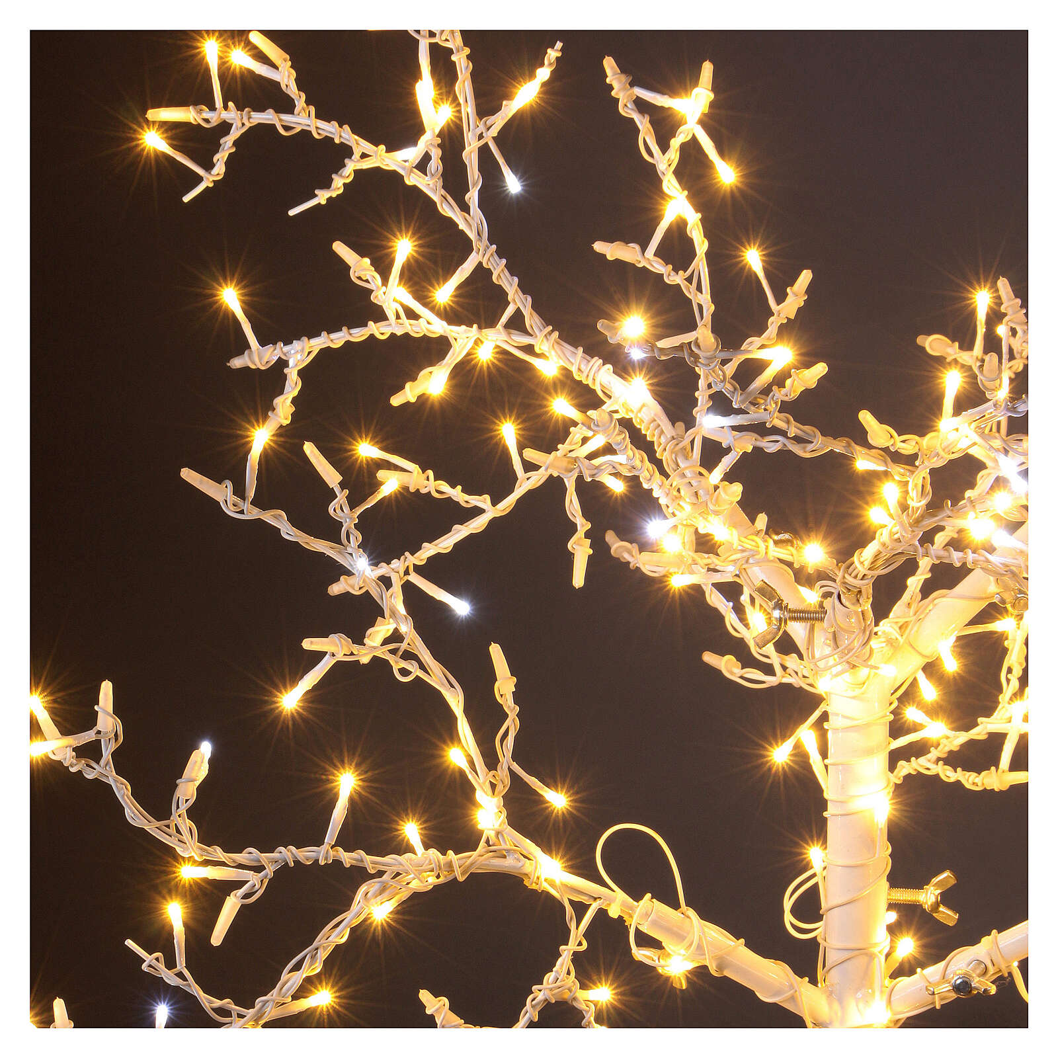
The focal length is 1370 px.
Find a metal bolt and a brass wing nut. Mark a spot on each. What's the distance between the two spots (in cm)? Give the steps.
Metal bolt: pixel (783, 615), depth ≈ 47.3 cm
Brass wing nut: pixel (929, 897), depth ≈ 50.5 cm
Offset across the image ≈ 12.1 cm
Depth offset = 50.5 − 47.3 = 3.2 cm
Straight-line distance = √(offset across the image² + depth offset²) = √(12.1² + 3.2²) = 12.5 cm
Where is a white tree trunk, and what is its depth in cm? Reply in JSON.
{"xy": [856, 852], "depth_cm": 50.2}
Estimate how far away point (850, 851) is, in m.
0.503
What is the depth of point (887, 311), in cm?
73.0
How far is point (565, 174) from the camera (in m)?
0.733
